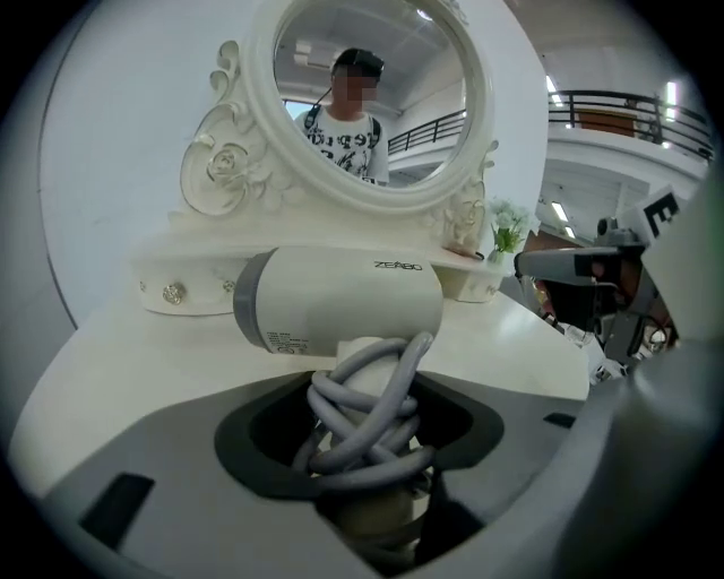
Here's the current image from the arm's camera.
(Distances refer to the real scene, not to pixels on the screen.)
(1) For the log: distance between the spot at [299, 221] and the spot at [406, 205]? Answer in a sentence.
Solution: A straight line from the spot at [299, 221] to the spot at [406, 205] would be 202 millimetres long.
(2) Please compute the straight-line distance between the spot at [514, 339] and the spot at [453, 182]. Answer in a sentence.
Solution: Measured in 3D, the distance from the spot at [514, 339] to the spot at [453, 182] is 344 millimetres.
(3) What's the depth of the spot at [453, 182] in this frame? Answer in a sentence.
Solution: Relative to the camera, the spot at [453, 182] sits at a depth of 312 millimetres.
